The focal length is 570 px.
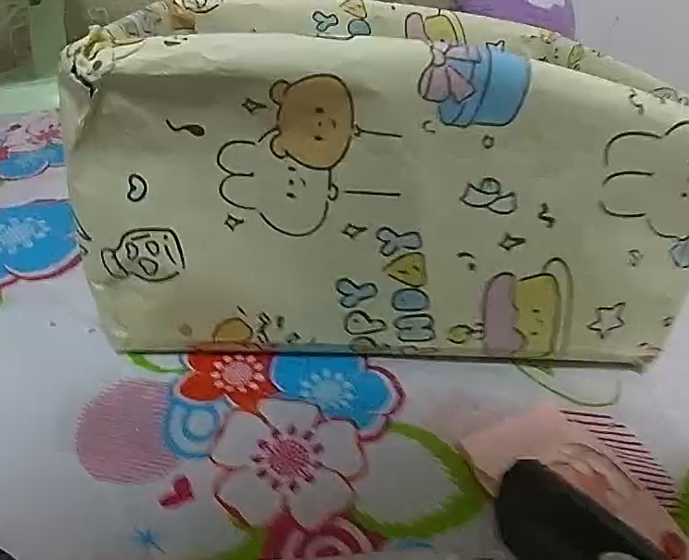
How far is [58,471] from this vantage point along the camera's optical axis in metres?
0.131

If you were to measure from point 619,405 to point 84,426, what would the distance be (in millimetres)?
174

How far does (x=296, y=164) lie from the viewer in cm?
14.0

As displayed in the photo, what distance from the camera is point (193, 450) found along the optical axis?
144 millimetres

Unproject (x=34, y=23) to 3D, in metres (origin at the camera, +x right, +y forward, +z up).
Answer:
(-0.271, 0.445, 0.259)

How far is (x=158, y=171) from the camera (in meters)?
0.137

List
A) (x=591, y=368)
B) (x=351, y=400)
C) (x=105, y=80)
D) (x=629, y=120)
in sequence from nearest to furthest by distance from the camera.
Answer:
(x=105, y=80), (x=629, y=120), (x=351, y=400), (x=591, y=368)

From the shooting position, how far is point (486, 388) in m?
0.178

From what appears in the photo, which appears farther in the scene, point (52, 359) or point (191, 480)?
point (52, 359)

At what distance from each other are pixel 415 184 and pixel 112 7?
57.2 cm

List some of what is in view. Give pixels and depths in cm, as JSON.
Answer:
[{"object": "tissue pack", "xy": [534, 437], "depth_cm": 15.2}, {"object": "cream cartoon-print box", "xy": [367, 196], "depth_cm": 14.6}]

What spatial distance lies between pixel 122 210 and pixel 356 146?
6.2cm

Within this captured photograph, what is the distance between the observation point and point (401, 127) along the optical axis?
136 millimetres

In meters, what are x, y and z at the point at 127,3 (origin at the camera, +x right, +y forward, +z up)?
(-0.223, 0.561, 0.326)

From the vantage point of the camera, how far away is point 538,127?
0.457ft

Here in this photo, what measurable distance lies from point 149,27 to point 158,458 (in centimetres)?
15.9

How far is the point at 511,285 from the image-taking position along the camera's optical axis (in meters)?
0.167

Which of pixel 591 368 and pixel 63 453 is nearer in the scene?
pixel 63 453
